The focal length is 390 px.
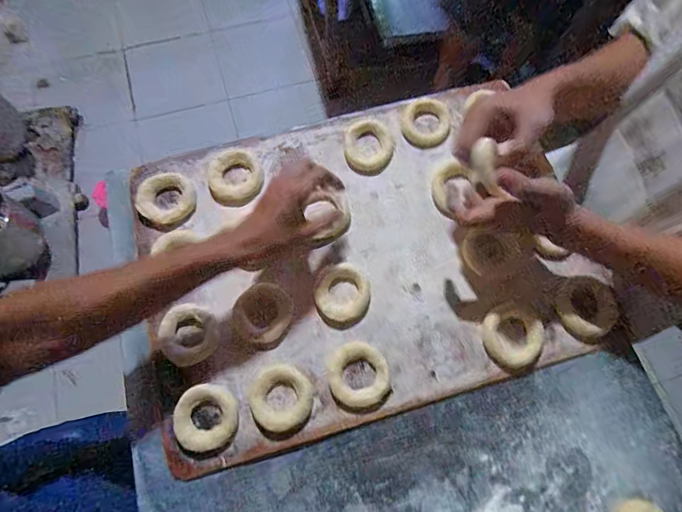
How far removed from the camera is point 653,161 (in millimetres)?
496

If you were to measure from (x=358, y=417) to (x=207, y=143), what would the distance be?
0.447 meters

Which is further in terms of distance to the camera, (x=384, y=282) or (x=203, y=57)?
(x=384, y=282)

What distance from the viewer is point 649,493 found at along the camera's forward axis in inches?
17.77

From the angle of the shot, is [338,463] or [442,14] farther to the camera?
[442,14]

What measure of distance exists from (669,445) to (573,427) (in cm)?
11.3

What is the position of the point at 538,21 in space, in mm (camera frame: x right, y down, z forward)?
(306, -363, 608)

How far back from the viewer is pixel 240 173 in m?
0.561

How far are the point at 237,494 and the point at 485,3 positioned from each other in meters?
0.712

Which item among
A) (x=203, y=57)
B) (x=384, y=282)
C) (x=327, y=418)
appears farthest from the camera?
(x=384, y=282)

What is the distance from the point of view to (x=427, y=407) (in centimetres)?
47.7

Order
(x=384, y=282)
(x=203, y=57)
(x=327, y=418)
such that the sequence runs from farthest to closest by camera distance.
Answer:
(x=384, y=282) → (x=327, y=418) → (x=203, y=57)

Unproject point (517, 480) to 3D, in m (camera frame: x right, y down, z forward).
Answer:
(0.205, 0.261, 0.455)

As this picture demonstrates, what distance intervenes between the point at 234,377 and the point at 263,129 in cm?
35.8

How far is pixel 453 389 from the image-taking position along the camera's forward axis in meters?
0.484

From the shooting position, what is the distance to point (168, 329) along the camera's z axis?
48.0 centimetres

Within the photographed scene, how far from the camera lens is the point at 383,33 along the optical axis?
49.6cm

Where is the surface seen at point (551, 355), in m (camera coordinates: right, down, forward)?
(0.267, 0.126, 0.496)

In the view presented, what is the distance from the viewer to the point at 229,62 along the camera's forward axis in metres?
0.437

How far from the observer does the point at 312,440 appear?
463 mm

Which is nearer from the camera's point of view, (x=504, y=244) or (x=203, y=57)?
(x=203, y=57)

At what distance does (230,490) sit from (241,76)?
1.579ft

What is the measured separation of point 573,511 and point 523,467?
66mm
